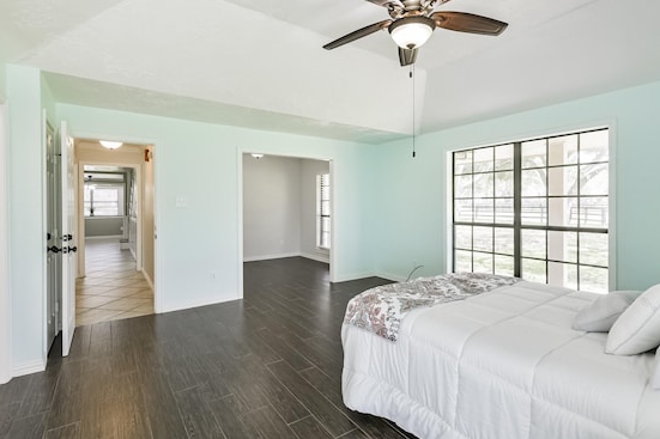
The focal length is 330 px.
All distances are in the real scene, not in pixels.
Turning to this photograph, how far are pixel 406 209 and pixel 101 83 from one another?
13.9 ft

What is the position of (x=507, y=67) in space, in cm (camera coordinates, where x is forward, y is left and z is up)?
(330, -181, 156)

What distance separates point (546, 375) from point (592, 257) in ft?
9.71

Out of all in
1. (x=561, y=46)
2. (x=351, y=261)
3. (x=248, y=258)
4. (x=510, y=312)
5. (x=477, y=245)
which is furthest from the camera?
(x=248, y=258)

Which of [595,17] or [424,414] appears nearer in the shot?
[424,414]

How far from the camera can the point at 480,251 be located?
4.62 meters

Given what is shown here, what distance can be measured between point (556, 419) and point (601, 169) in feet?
10.5

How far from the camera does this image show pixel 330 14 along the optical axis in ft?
8.39

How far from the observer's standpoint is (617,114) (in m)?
3.15

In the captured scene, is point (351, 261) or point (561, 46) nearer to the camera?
point (561, 46)

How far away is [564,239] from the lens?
12.5 ft

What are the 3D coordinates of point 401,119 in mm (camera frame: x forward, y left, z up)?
(4604, -1016, 1432)

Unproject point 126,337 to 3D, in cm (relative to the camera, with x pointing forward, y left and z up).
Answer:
(334, 205, -119)

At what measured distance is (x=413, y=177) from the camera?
5.19 metres

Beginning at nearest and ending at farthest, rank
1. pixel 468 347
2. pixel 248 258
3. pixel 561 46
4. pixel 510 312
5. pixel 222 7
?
pixel 468 347, pixel 510 312, pixel 222 7, pixel 561 46, pixel 248 258

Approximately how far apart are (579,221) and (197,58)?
14.1ft

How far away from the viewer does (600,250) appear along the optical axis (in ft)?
11.5

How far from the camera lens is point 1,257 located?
2.46 metres

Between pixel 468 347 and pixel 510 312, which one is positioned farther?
pixel 510 312

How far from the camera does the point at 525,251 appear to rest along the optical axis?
4163 mm

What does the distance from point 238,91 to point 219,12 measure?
2.99ft

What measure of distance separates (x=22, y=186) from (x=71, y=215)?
79 cm

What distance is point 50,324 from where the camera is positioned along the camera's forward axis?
3179mm
